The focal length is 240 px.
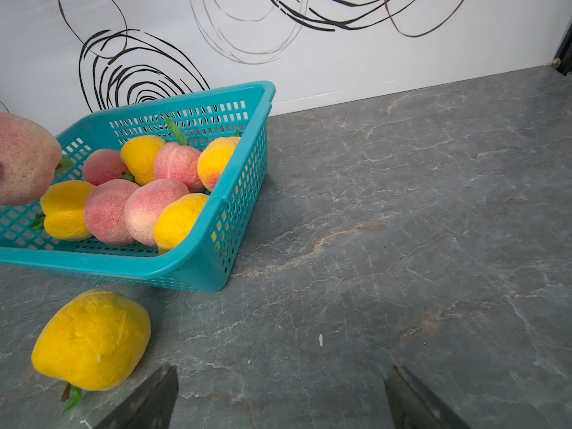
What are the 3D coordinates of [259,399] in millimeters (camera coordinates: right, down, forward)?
(-21, 131, 183)

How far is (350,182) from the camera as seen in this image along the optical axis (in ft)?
1.014

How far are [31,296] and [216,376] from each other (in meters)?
0.300

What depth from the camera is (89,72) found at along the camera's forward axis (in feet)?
1.675

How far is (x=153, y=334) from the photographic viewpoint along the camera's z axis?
237 mm

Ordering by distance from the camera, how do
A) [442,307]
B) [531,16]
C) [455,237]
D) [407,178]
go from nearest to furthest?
[442,307] → [455,237] → [407,178] → [531,16]

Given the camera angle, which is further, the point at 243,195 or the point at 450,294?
the point at 243,195

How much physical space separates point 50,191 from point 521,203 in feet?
1.786

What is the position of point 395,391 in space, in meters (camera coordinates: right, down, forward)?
(0.039, 0.059, 0.086)

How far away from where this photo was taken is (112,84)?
0.521 metres

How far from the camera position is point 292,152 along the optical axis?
0.382m

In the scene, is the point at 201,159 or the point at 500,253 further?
the point at 201,159

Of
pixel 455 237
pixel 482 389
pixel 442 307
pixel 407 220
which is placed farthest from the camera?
pixel 407 220

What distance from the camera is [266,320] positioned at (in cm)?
22.0

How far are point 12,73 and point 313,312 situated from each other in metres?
0.807

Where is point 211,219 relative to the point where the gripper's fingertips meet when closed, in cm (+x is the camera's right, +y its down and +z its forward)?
(-5.6, -4.8, 7.2)

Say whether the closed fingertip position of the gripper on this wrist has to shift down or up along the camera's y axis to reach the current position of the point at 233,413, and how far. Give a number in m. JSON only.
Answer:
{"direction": "down", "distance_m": 0.090}

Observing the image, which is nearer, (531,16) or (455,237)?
(455,237)

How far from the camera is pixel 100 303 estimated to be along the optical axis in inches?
7.66

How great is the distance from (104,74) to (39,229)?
35.5cm

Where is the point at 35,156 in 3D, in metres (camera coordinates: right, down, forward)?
(-0.226, -0.049, 0.212)

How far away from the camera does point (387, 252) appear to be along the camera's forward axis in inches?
9.28

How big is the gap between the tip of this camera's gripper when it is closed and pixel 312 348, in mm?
116

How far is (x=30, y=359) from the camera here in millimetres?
251

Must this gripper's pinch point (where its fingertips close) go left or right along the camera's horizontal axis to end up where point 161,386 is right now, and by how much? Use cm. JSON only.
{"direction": "left", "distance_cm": 4.5}

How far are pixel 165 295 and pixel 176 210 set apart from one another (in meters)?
0.103

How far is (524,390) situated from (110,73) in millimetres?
743
